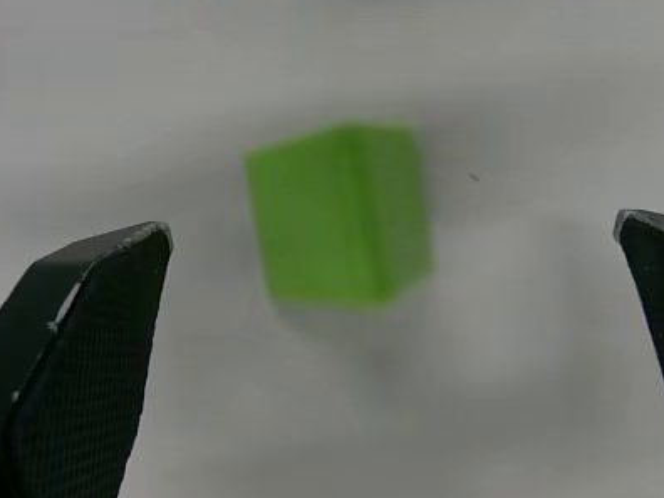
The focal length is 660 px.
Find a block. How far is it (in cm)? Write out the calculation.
Pixel: (341, 213)
Edge pixels: (326, 128), (358, 307)
Apparent size = sqrt((358 - 326)^2 + (307 - 128)^2) = 182 px
Real size: about 3.4 cm
Distance = focal length * real size / apparent size = 660 * 3.4 / 182 = 12.3 cm
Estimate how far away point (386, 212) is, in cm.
12.5
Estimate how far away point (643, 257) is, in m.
0.096
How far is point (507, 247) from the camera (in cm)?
12.8
